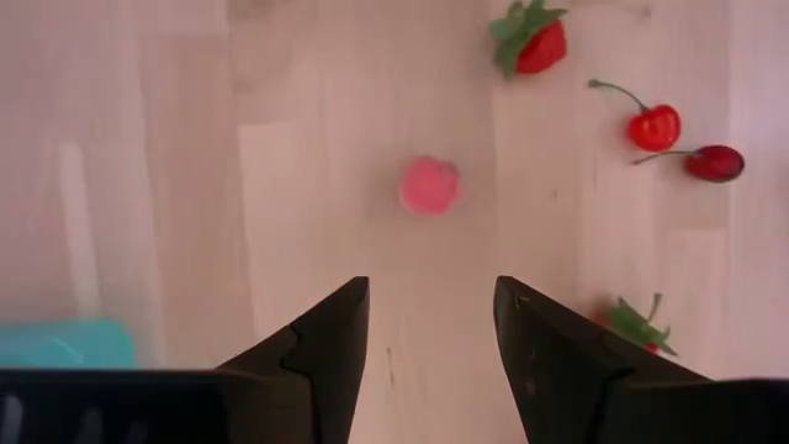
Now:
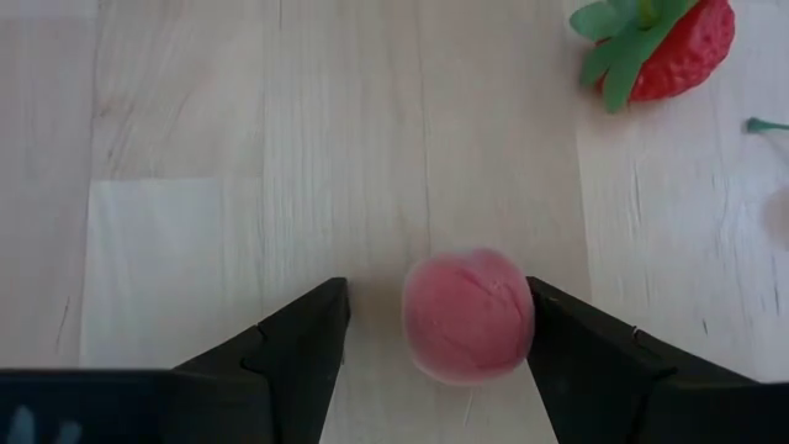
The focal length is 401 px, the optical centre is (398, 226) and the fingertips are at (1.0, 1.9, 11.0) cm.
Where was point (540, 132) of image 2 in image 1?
[471, 89]
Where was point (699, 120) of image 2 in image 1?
[561, 81]
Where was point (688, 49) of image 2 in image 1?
[540, 50]
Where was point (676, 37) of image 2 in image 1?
[532, 45]
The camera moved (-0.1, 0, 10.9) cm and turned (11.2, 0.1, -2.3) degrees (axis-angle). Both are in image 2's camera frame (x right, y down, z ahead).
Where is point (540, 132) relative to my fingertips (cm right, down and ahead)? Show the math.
In image 1: (471, 89)
Lens distortion: small
Corrected for the turn = (471, 89) rotated by (-11.2, -0.1, 2.3) degrees = (471, 175)
Disparity in x = 471 − 540 = -69 px
Pixels from centre = 471 − 398 = 73 px
Depth = (focal length × move right − pixels from centre × move ahead) / disparity = (401 × (-0.1) − 73 × 10.9) / (-69) = (-40.1 − 795.7) / (-69) = -835.8 / (-69) = 12.1 cm
Right of the camera = (x − centre x) × depth / focal length = (540 − 398) × 12.1 / 401 = 4.3 cm
Down from the camera = (y − centre y) × depth / focal length = (132 − 226) × 12.1 / 401 = -2.8 cm
Offset = (right, down, depth) − fingertips = (4.3, -2.8, 12.1) − (1.0, 1.9, 11.0) = (3.3, -4.7, 1.1) cm
If I closed now, would that point be between the fingertips? no
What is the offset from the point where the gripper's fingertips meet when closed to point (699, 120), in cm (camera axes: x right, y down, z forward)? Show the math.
In image 1: (561, 81)
Lens distortion: small
Corrected for the turn = (561, 81) rotated by (-11.2, -0.1, 2.3) degrees = (556, 171)
Disparity in x = 556 − 699 = -143 px
Pixels from centre = 556 − 398 = 158 px
Depth = (focal length × move right − pixels from centre × move ahead) / disparity = (401 × (-0.1) − 158 × 10.9) / (-143) = (-40.1 − 1722.2) / (-143) = -1762.3 / (-143) = 12.3 cm
Right of the camera ≈ 9.4 cm
Down from the camera ≈ -3.3 cm
Offset = (right, down, depth) − fingertips = (9.4, -3.3, 12.3) − (1.0, 1.9, 11.0) = (8.4, -5.2, 1.3) cm
If I closed now, would that point be between the fingertips? no
